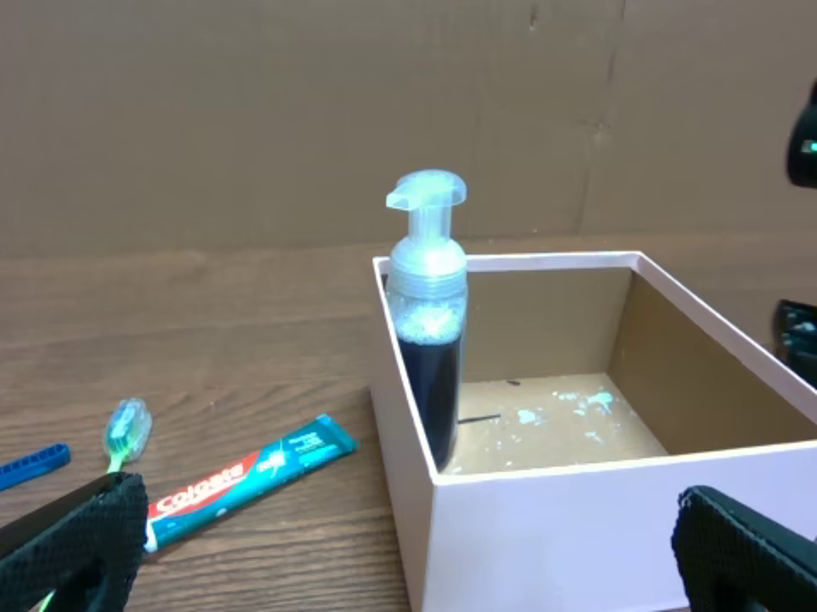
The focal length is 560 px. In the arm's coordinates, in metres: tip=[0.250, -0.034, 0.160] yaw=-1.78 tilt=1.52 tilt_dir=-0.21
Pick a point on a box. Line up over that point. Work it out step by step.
Box: pixel (534, 535)
Where the gripper would land: below the image
Gap right in the image ≈ 0.055 m
Gap up in the image ≈ 0.077 m
Image right, in the arm's axes = (cos(yaw), sin(yaw)) = (cos(-1.78), sin(-1.78)) = (-0.208, -0.978)
Image up, in the arm's axes = (-sin(yaw), cos(yaw)) = (0.978, -0.208)
Move = gap right × image right + gap up × image up = 0.055 × (-0.208, -0.978) + 0.077 × (0.978, -0.208) = (0.064, -0.070) m
Goal = tip + move = (0.250, -0.034) + (0.064, -0.070) = (0.314, -0.104) m
Length of the move = √(0.064² + (-0.070)²) = 0.095 m
Already lined up (within 0.02 m)? 0.095 ≥ 0.02, so no
